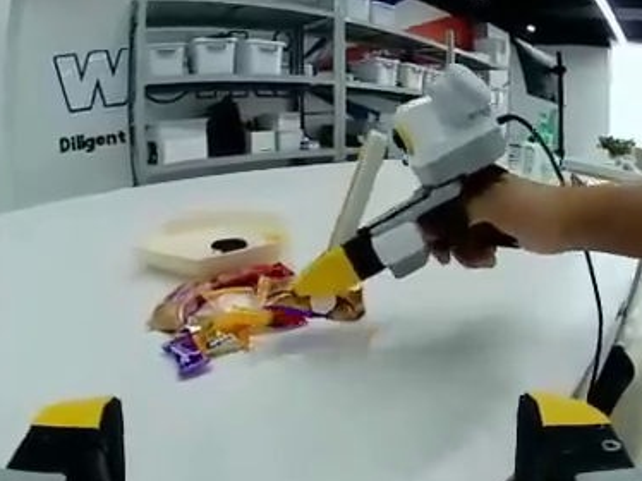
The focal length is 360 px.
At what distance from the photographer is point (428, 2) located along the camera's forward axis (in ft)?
11.802

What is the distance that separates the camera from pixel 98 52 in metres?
2.131

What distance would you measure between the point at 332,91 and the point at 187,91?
4.417 feet

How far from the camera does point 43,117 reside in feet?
6.714

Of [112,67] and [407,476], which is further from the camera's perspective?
[112,67]

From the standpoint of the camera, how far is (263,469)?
0.172 metres

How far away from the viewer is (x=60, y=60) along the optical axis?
1989 millimetres

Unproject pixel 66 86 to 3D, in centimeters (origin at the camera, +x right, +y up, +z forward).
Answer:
(-193.3, 117.2, 207.4)

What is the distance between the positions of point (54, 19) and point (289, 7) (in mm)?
1904

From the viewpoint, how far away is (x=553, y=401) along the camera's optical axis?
0.300 feet

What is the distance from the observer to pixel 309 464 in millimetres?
176

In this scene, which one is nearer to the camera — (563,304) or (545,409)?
(545,409)

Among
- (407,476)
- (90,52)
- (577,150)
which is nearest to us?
(407,476)

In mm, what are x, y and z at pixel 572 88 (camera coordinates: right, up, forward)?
(3766, 2287, 4131)

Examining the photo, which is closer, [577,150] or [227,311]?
[227,311]

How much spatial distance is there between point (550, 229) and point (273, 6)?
2.763 metres

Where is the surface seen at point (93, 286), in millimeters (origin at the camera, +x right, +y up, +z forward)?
(-284, -56, 388)

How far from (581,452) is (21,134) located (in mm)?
3168

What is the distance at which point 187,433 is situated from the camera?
19.3cm

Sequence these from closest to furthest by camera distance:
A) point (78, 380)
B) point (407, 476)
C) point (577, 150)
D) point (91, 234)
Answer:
point (407, 476), point (78, 380), point (91, 234), point (577, 150)

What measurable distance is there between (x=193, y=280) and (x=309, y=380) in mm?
212

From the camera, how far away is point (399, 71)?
10.830 ft

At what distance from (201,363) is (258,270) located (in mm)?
158
